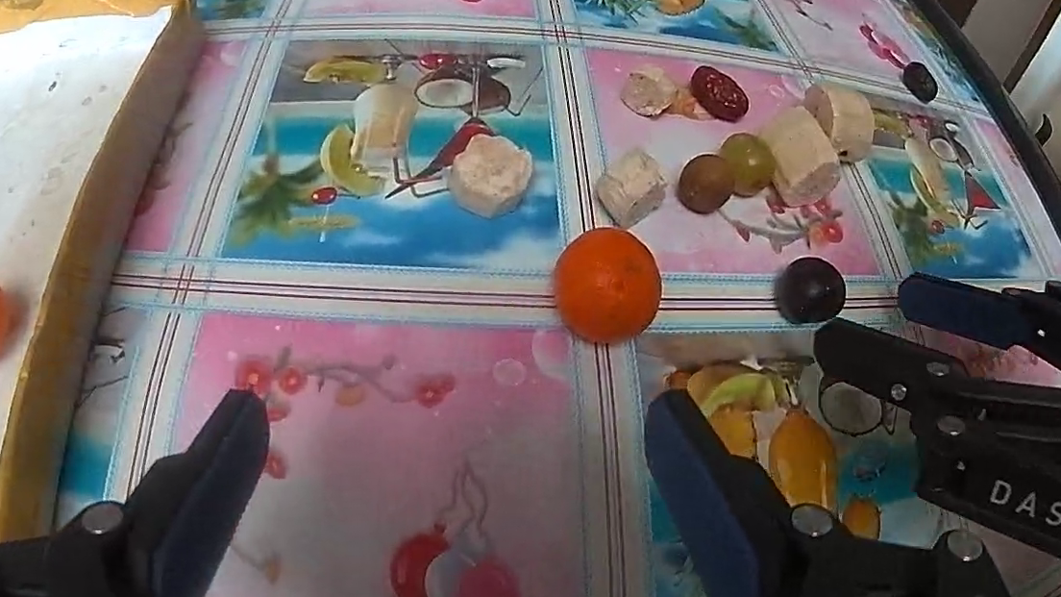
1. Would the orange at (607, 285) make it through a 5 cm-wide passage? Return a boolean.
true
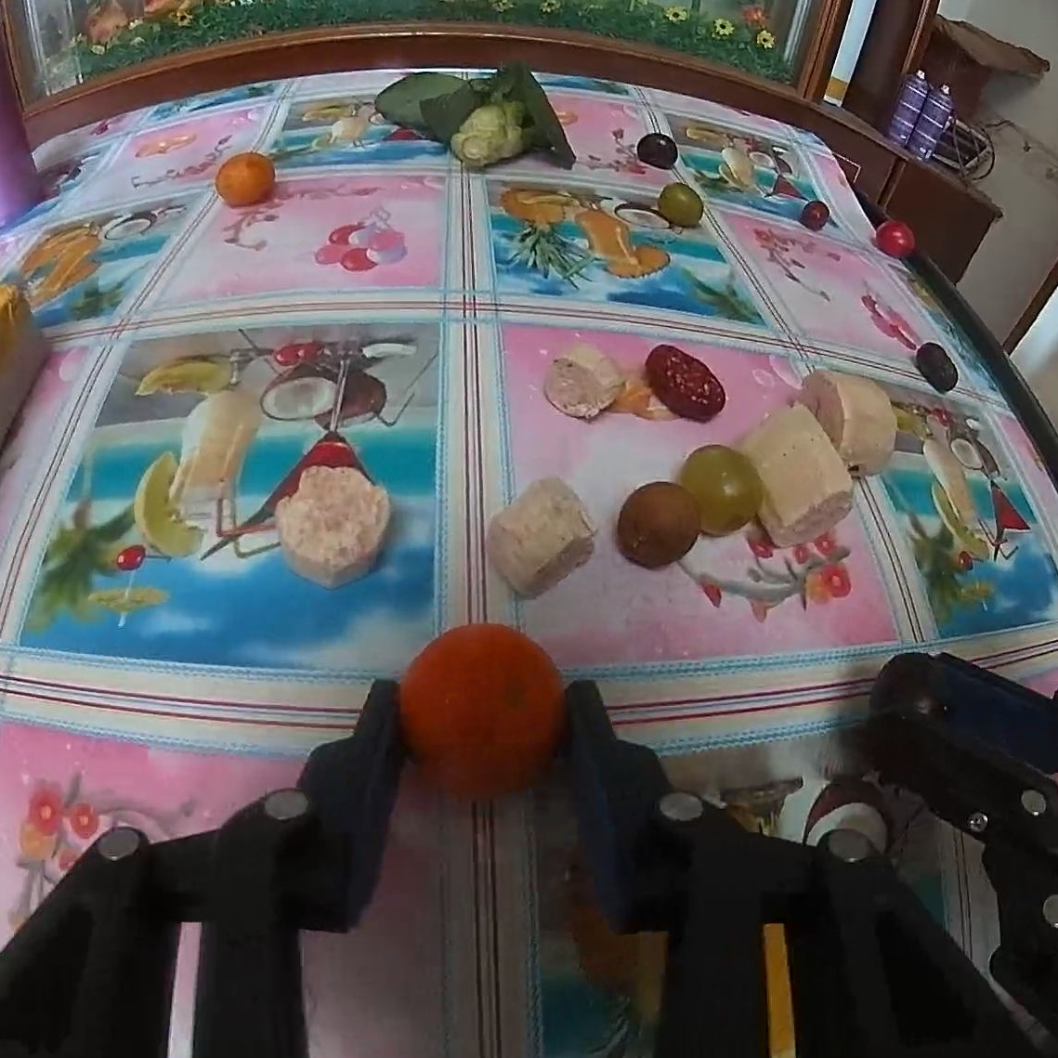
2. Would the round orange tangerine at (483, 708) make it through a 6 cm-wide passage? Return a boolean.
true
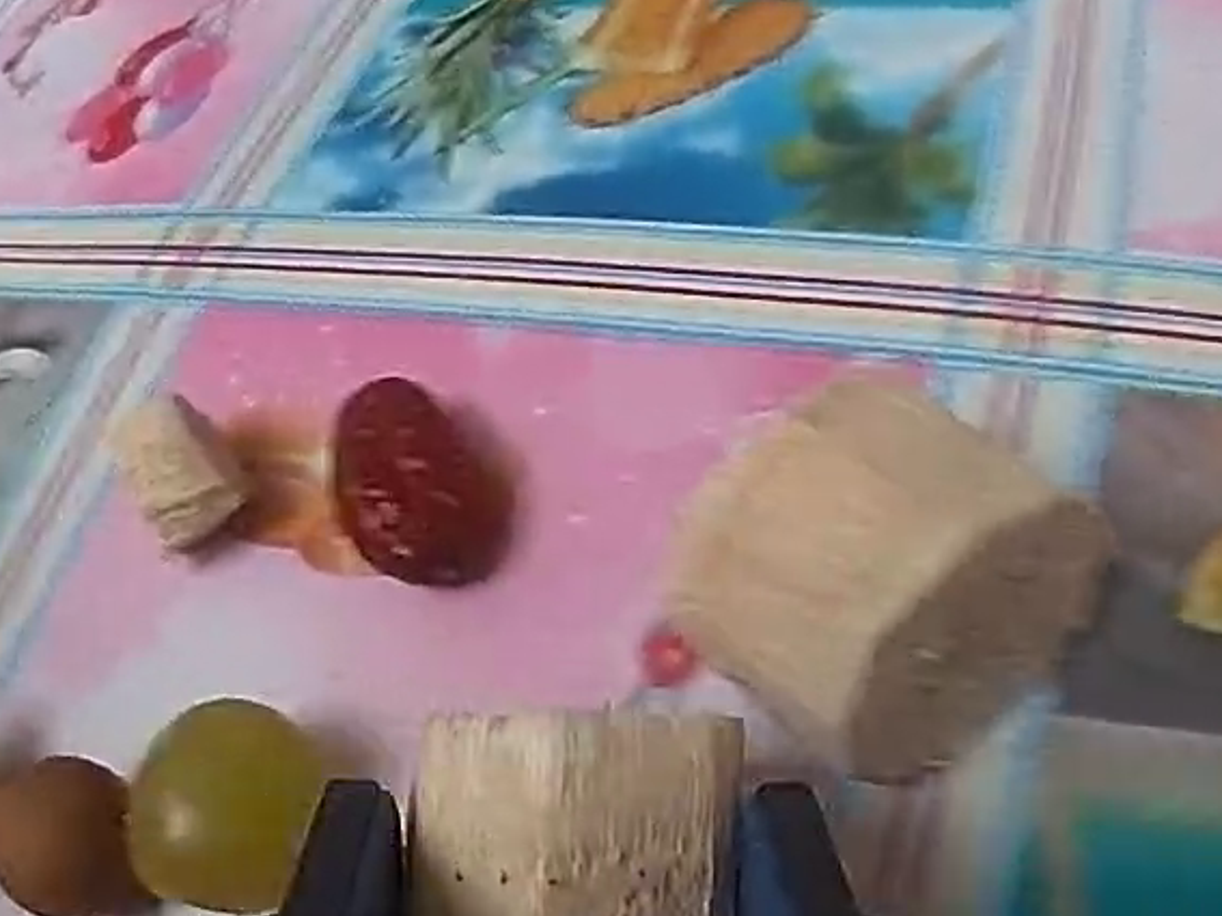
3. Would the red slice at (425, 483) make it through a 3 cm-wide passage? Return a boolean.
true
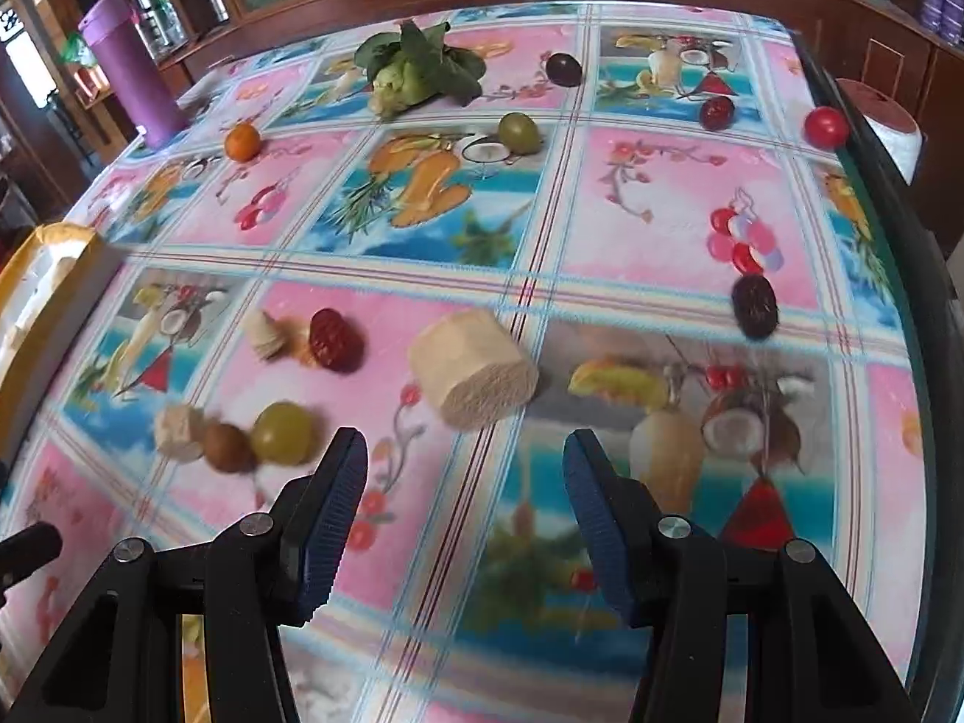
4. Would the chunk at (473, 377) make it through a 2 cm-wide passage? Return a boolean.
false
